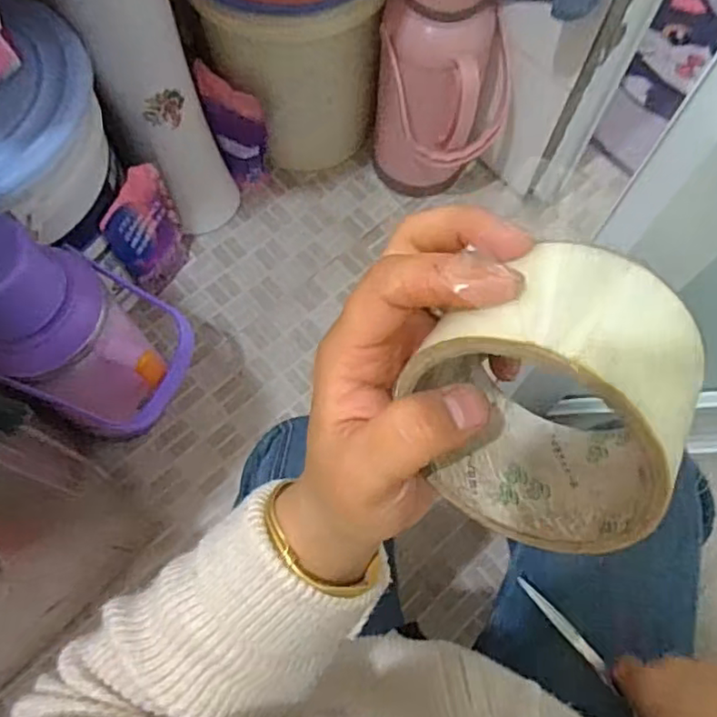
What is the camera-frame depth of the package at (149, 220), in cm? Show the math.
Edges: (119, 186), (171, 282)
Real span across the line of sight ≈ 15.9 cm
Apparent span = √((171 − 119)² + (282 − 186)²) = 109 px
Focal length ≈ 620 px
Depth = focal length × real span / apparent span = 620 × 15.9 / 109 = 90.4 cm
